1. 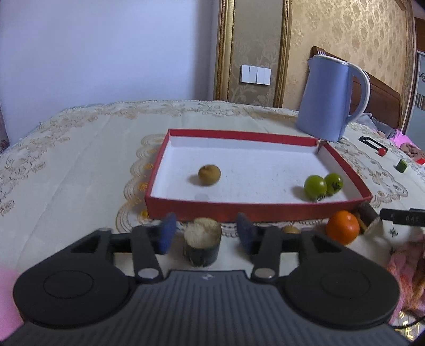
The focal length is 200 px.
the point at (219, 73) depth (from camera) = 828mm.
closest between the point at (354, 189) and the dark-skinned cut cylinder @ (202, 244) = The dark-skinned cut cylinder @ (202, 244).
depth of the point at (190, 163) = 312mm.
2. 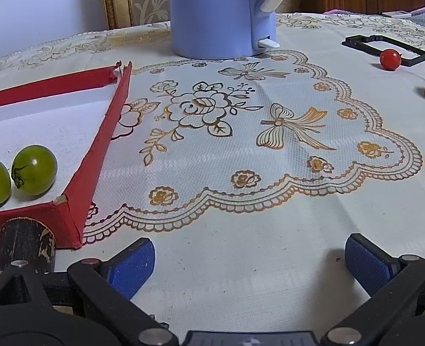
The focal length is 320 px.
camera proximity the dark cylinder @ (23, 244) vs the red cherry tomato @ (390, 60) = The dark cylinder.
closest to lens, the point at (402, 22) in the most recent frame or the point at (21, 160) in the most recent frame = The point at (21, 160) in the most recent frame.
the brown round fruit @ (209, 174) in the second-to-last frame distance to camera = 254mm.
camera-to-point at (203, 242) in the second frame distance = 164mm.
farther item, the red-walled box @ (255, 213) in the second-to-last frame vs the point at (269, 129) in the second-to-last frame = The point at (269, 129) in the second-to-last frame.
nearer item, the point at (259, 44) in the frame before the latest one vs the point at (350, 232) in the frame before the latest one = The point at (350, 232) in the frame before the latest one.
